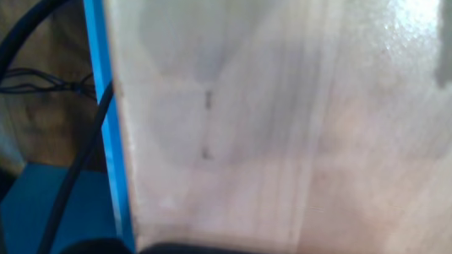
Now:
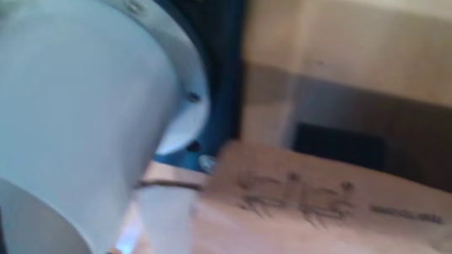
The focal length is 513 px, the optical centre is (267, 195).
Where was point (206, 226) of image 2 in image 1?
out of view
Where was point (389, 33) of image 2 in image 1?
out of view
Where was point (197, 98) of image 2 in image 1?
out of view
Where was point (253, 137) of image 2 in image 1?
out of view
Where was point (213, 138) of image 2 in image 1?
out of view
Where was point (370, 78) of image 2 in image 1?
out of view
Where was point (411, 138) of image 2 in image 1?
out of view
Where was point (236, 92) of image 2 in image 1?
out of view
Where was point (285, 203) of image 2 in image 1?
out of view
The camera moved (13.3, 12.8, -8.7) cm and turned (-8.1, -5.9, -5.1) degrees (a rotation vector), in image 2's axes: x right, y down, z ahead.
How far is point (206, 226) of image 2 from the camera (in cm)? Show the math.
Same point in image 1: out of view, so can't triangulate
Depth by eye: about 20.7 cm
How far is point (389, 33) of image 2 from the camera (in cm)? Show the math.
Same point in image 1: out of view, so can't triangulate
Depth by eye: about 23.6 cm
